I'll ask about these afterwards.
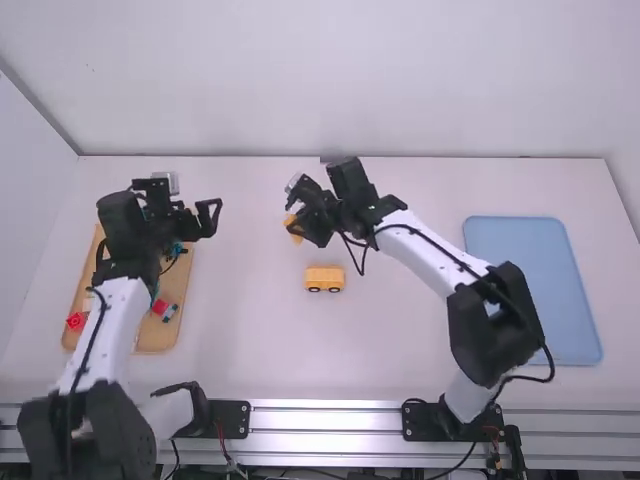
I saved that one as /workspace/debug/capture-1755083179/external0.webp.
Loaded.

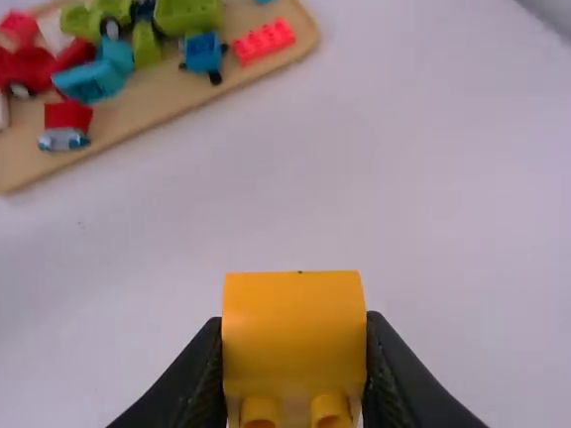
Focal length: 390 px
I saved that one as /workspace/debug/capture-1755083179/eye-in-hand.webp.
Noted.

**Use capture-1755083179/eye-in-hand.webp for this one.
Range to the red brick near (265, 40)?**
Approximately 40.7 centimeters

